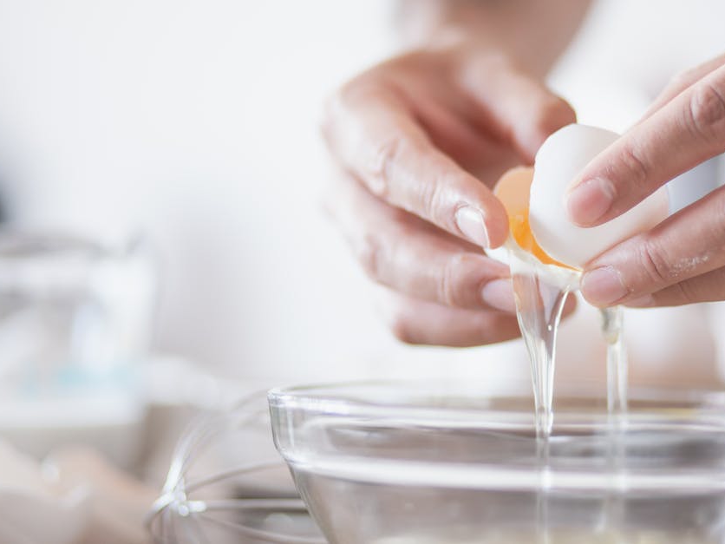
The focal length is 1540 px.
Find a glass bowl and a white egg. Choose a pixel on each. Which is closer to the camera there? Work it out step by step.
Glass bowl: at (532, 477), depth ~ 46.6 cm
White egg: at (553, 198), depth ~ 52.2 cm
Comparison: 46.6 < 52.2
Closer: glass bowl
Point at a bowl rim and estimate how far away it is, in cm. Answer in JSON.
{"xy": [496, 417], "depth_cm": 49.3}
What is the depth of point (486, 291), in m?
0.599
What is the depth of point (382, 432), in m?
0.483
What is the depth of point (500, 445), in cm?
48.4
